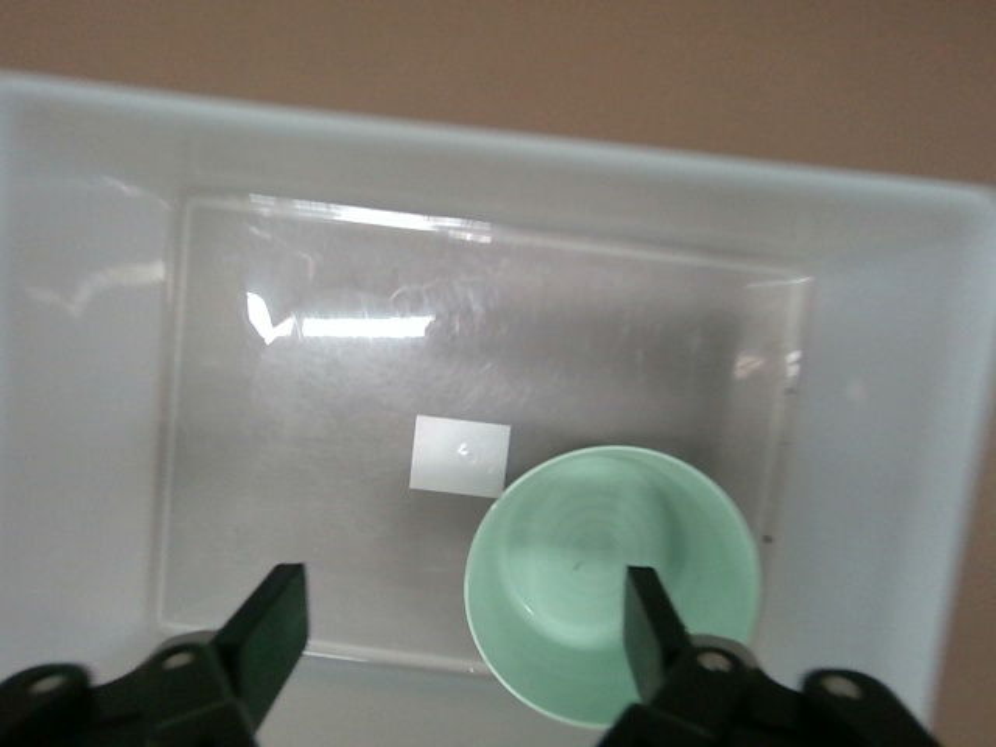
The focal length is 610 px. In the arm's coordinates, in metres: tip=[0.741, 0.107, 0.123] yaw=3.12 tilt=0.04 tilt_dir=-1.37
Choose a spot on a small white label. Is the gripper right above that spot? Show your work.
Small white label: pixel (458, 455)
Going straight down, the gripper lands at: (484, 498)
Error right in the image ≈ -0.012 m
Error up in the image ≈ 0.022 m
Image right, in the arm's axes = (cos(yaw), sin(yaw)) = (cos(3.12), sin(3.12)) = (-1.000, 0.022)
Image up, in the arm's axes = (-sin(yaw), cos(yaw)) = (-0.022, -1.000)
Move = error right × image right + error up × image up = -0.012 × (-1.000, 0.022) + 0.022 × (-0.022, -1.000) = (0.012, -0.022) m
Target = tip + move = (0.741, 0.107) + (0.012, -0.022) = (0.753, 0.085) m
Length of the move = √(0.012² + (-0.022)²) = 0.025 m
Lined up (within 0.02 m)? 0.025 ≥ 0.02, so no
